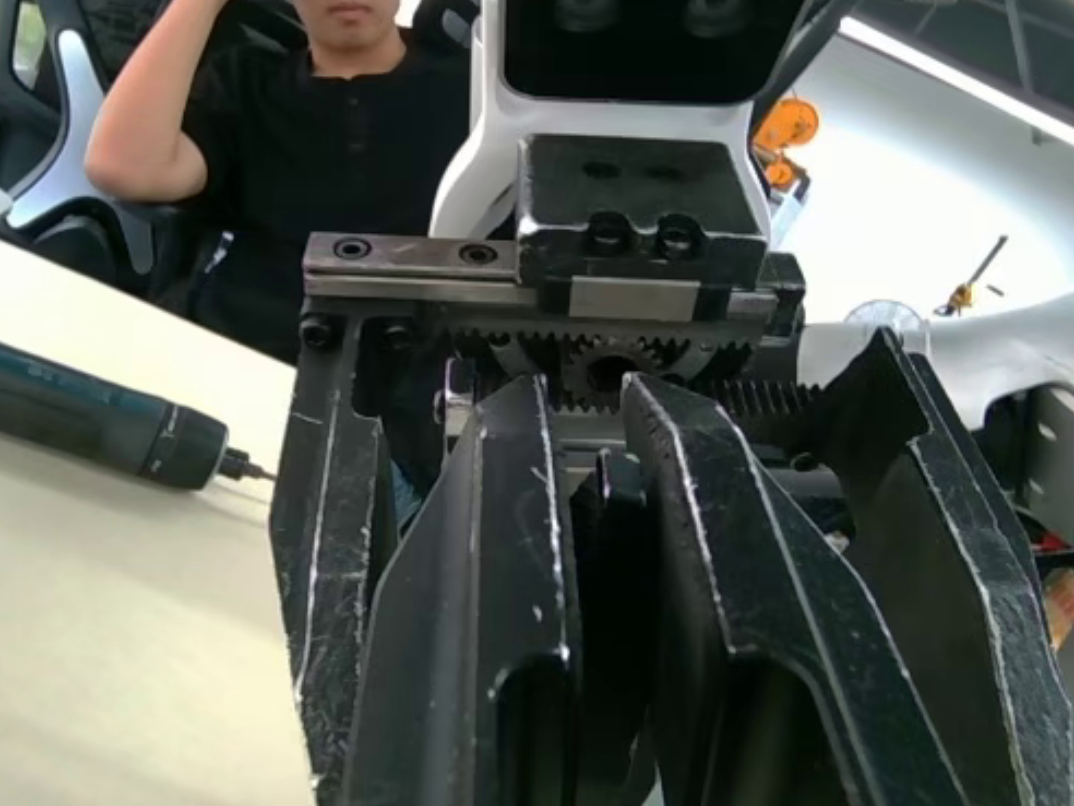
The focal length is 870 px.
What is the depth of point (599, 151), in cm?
13.1
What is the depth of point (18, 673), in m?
0.28
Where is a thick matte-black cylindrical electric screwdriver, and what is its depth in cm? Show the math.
Location: (18, 394)
Endpoints: (10, 435), (35, 357)
Apparent size = sqrt((35 - 10)^2 + (435 - 357)^2) = 82 px
Actual size: about 3.7 cm
Distance from the camera = focal length * actual size / apparent size = 870 * 3.7 / 82 = 39.3 cm
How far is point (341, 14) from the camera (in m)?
1.06
